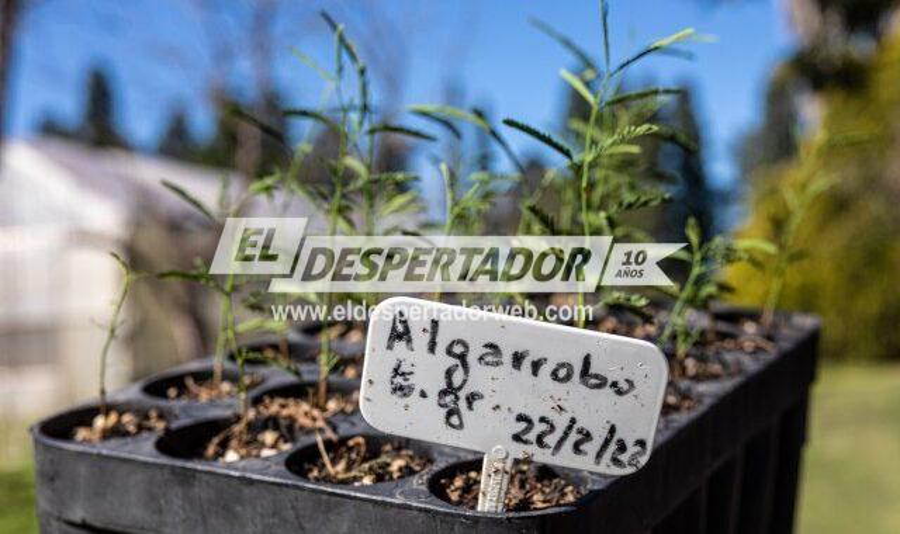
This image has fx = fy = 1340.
Estimate the distance from the camera to the white plant label. A rough figure will do.
Answer: 0.45 m
